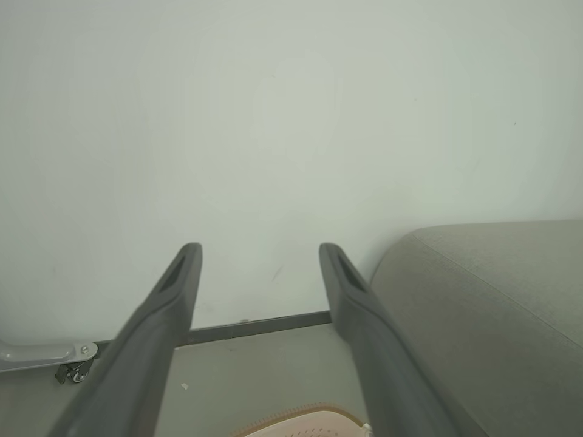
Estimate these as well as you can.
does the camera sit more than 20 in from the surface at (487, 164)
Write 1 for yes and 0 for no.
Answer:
1
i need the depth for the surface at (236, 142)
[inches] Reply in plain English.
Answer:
Somewhere near 21.5 in.
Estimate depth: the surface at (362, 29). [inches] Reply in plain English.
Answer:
Approximately 21.3 in.
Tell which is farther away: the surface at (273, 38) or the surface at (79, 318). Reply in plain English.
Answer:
The surface at (79, 318) sits farther back.
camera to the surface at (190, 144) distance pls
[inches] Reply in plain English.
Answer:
20.3 in.
